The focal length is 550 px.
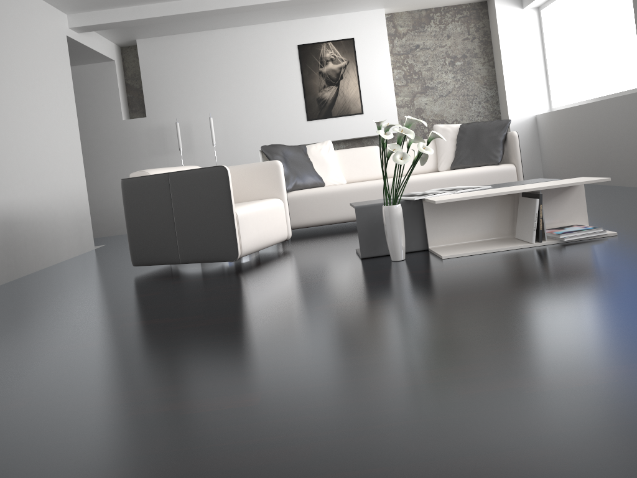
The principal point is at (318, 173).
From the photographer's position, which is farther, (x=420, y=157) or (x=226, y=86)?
(x=226, y=86)

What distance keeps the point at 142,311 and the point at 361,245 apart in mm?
1282

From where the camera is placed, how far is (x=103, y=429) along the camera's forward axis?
4.48ft

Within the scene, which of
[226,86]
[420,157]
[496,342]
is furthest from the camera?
[226,86]

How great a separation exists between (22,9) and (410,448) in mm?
5141

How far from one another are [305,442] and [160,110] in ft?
21.2

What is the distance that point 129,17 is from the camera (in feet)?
19.1

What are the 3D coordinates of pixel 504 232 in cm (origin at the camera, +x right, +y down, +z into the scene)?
(110, 35, 323)

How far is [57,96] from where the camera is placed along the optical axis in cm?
536

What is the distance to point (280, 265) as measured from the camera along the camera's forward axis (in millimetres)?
3371

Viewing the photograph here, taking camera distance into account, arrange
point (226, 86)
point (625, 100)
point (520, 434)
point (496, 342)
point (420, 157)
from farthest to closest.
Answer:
point (226, 86), point (625, 100), point (420, 157), point (496, 342), point (520, 434)

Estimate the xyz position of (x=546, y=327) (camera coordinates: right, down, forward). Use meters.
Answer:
(0.70, 0.48, 1.69)

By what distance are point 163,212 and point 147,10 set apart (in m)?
3.05

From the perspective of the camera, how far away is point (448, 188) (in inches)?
138

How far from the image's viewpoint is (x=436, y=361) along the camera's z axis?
5.00ft

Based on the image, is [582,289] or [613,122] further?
[613,122]

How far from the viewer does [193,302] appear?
266 centimetres

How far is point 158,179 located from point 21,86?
78.1 inches

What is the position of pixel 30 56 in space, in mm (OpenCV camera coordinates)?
(-2587, -1048, 4915)

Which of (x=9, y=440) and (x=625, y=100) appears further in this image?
(x=625, y=100)

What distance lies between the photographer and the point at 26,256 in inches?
175

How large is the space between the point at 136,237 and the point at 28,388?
80.6 inches

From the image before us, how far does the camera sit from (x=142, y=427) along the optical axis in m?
1.34
